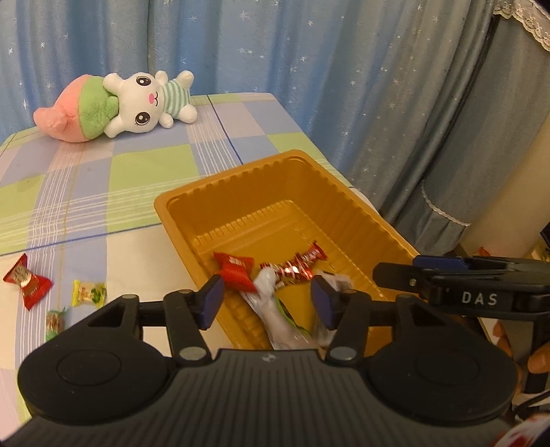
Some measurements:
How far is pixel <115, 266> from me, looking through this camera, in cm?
~26.3 cm

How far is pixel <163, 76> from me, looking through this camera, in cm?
~42.1 cm

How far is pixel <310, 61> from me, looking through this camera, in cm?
~71.3 cm

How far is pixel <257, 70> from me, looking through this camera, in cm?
~62.9 cm

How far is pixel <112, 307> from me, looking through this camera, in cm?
~7.9 cm

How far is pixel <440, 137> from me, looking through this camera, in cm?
~95.3 cm

